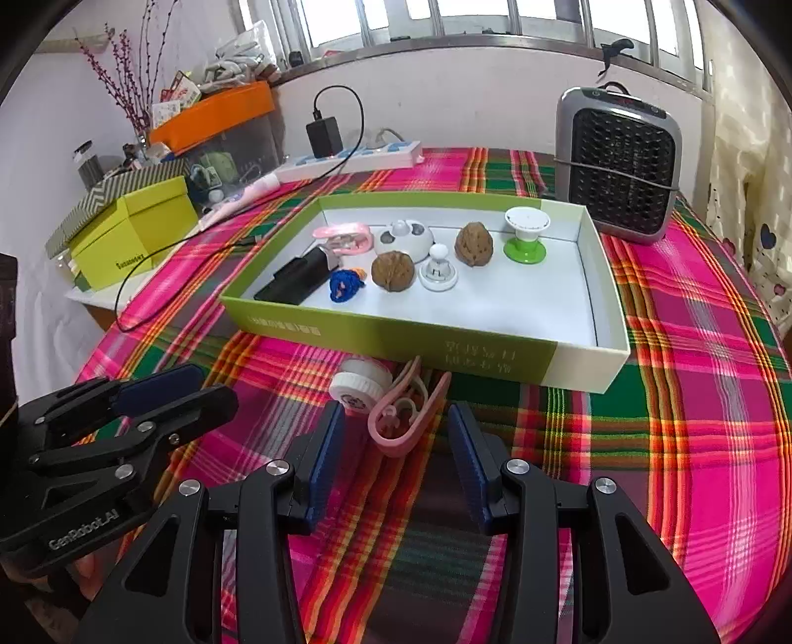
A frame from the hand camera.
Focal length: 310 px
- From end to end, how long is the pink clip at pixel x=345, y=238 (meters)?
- Probably 0.037 m.
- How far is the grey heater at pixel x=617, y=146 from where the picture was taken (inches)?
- That's 6.1 in.
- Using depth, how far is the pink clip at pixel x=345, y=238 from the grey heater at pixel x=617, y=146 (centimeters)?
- Around 23.6 cm.
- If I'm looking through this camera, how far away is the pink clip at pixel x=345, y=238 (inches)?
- It's about 9.1 in away.
